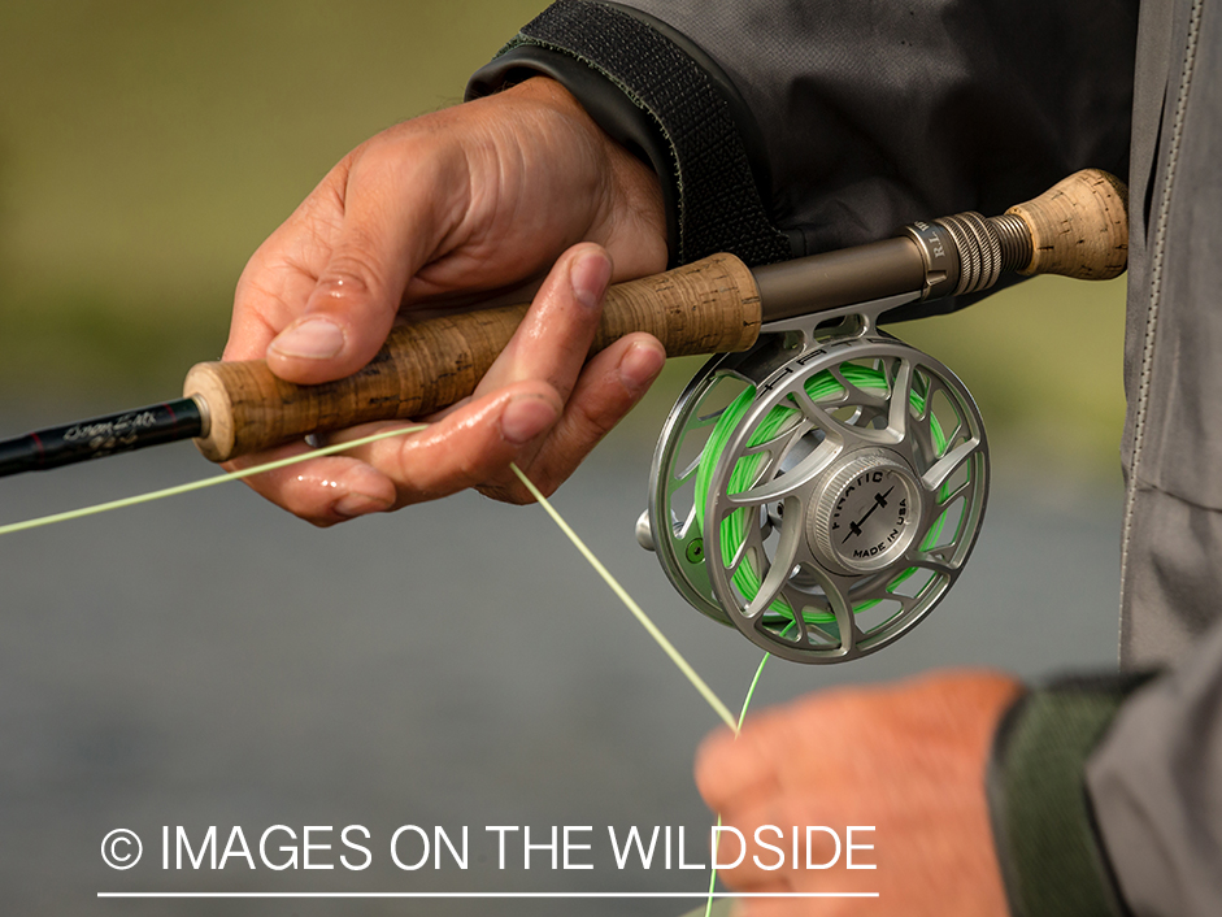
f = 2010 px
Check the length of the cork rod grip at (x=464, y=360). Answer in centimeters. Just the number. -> 15.8
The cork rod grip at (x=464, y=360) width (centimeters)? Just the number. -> 2.3
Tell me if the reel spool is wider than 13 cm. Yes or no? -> No
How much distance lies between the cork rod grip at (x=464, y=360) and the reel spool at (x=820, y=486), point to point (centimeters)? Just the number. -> 11.5
